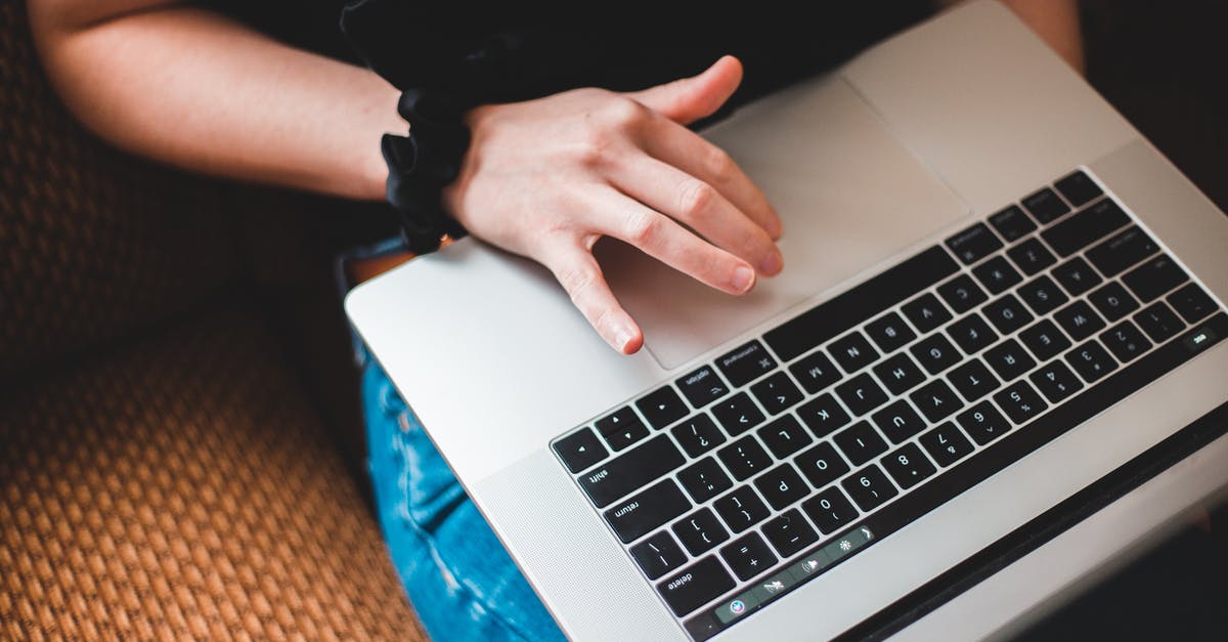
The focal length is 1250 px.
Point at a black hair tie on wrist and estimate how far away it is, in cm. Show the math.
Position in the image: (425, 166)
Endpoints: (419, 254), (430, 91)
Size in pixels = sqrt((430 - 419)**2 + (254 - 91)**2) = 163 px
Real size ~ 7.8 cm
Distance = focal length * real size / size in pixels = 1250 * 7.8 / 163 = 59.8 cm
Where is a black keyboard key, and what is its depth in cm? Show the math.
Position in the image: (860, 303)
Endpoints: (772, 347), (951, 258)
Size in pixels = sqrt((951 - 772)**2 + (347 - 258)**2) = 200 px
Real size ~ 9.2 cm
Distance = focal length * real size / size in pixels = 1250 * 9.2 / 200 = 57.5 cm
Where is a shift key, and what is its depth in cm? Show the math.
Position in the image: (631, 470)
Endpoints: (585, 493), (676, 446)
Size in pixels = sqrt((676 - 585)**2 + (493 - 446)**2) = 102 px
Real size ~ 4.4 cm
Distance = focal length * real size / size in pixels = 1250 * 4.4 / 102 = 53.9 cm
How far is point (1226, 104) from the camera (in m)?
0.71
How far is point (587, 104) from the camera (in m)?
0.61
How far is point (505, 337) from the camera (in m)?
0.57
